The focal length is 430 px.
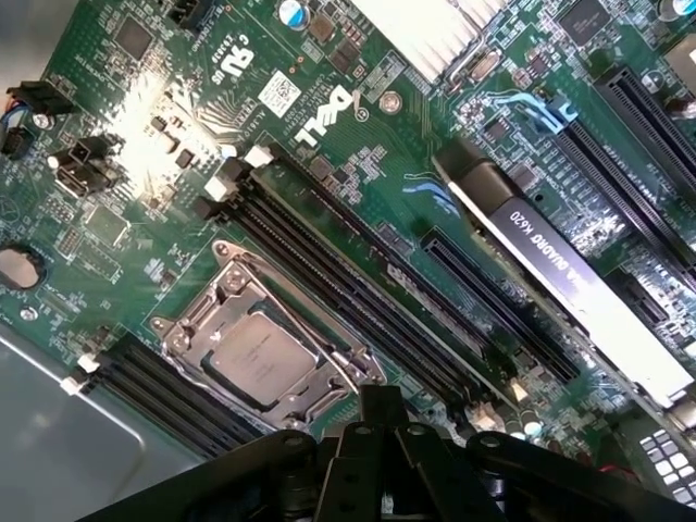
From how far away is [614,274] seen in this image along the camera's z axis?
0.17m

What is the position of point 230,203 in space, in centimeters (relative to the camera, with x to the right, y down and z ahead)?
(-4.5, -2.4, 16.6)

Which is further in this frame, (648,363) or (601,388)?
(601,388)

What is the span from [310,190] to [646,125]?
0.386 ft

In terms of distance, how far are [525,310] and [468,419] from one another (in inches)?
2.21

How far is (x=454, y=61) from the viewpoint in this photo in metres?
0.15

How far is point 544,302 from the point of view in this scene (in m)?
0.10

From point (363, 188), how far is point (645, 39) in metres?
0.11

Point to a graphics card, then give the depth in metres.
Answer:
[578, 300], 0.104 metres

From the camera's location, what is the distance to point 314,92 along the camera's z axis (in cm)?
15.9

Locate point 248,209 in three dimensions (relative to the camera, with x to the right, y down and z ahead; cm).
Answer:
(-4.1, -2.4, 17.8)

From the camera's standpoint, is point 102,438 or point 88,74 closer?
point 88,74

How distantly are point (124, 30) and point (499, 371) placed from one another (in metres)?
0.20

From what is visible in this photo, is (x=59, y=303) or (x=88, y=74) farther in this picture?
(x=59, y=303)

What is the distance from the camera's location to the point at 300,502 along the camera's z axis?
3.82 inches

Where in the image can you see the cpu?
(264, 356)

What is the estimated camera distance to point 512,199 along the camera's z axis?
0.10 metres

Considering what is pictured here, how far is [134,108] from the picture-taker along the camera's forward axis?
0.554ft

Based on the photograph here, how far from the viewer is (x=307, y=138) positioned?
16.6 centimetres
